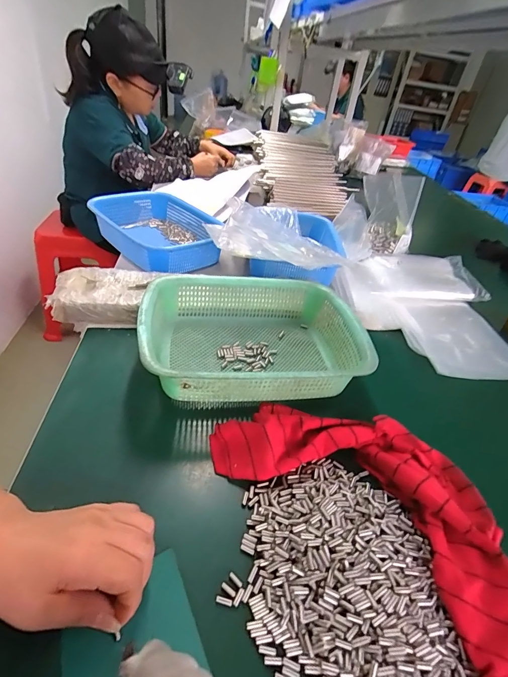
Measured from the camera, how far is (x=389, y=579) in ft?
0.964

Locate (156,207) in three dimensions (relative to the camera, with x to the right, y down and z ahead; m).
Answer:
(-0.231, -0.311, 0.826)

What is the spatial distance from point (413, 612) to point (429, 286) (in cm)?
63.0

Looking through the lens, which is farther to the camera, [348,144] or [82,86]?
[348,144]

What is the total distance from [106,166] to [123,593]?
1.146 m

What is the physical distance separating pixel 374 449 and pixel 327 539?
0.400ft

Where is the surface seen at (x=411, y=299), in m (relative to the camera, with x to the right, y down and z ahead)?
(0.328, -0.082, 0.725)

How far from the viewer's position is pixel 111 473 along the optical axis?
376 mm

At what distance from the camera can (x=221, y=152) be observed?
1333mm

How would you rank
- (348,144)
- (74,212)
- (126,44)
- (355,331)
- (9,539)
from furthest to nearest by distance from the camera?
(348,144), (74,212), (126,44), (355,331), (9,539)

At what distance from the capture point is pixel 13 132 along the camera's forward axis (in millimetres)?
1441

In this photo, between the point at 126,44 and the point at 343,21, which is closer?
the point at 343,21

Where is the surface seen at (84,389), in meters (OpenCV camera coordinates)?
(-0.214, 0.064, 0.438)

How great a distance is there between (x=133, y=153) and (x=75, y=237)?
17.56 inches

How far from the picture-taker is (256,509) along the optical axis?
13.55 inches

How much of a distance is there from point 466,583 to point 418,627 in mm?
55

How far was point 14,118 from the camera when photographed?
1442 mm

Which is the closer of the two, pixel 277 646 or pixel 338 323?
pixel 277 646

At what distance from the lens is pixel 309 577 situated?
11.67 inches

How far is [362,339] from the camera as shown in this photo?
0.471 metres

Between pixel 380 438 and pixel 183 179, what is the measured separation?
1014mm

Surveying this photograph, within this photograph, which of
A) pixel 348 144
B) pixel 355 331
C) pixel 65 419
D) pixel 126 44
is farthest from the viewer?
pixel 348 144

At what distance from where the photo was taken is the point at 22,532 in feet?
0.832
